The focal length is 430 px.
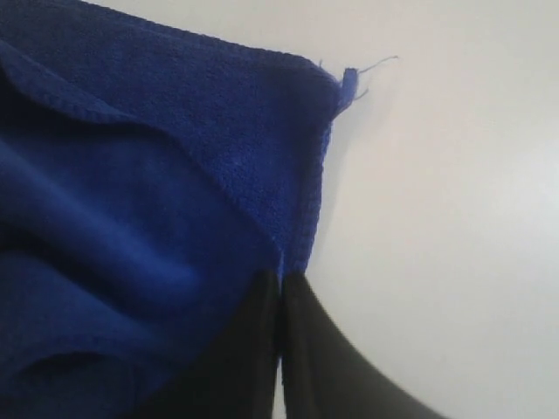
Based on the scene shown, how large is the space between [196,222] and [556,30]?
0.188 metres

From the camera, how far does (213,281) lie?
0.561 ft

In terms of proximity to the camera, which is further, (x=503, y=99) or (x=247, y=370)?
(x=503, y=99)

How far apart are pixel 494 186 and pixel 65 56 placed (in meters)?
0.195

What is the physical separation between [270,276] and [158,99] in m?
0.111

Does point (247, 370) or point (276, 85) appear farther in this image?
point (276, 85)

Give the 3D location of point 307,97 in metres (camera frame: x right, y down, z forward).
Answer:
(0.012, -0.040, 0.184)

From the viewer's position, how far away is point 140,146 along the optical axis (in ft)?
0.606

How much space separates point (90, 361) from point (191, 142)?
0.304ft

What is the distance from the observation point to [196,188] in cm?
17.9

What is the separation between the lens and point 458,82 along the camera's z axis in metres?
0.195

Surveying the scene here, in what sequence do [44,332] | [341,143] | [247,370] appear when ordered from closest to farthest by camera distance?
[247,370] → [44,332] → [341,143]

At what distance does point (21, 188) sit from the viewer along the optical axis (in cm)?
17.0

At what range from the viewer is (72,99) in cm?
18.5

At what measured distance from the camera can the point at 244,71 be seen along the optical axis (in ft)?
0.630

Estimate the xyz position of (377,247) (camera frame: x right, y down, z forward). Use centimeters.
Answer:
(4.0, 2.3, 17.3)

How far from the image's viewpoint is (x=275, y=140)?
18.3cm
